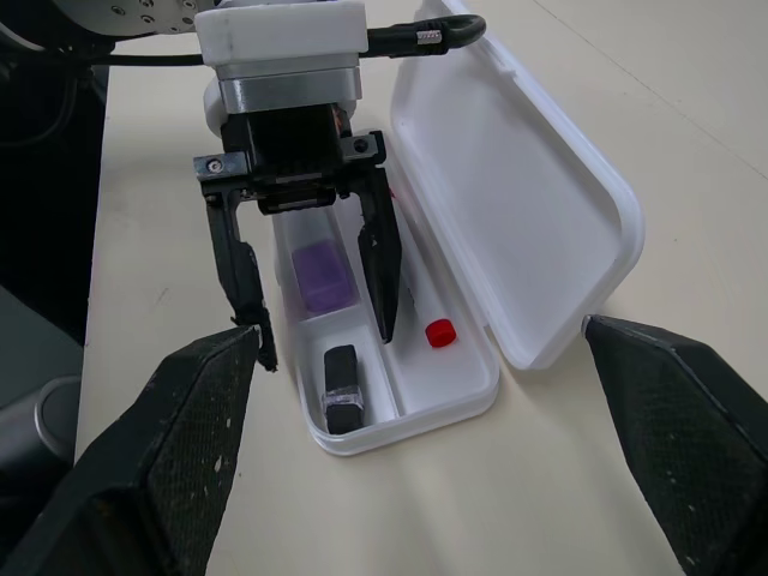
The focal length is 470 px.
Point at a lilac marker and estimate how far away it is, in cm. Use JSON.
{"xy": [323, 275], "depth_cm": 24.5}
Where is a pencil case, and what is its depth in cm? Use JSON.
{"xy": [564, 228], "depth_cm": 17.7}
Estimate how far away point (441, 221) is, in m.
0.27
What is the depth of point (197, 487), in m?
0.07
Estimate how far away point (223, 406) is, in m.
0.08
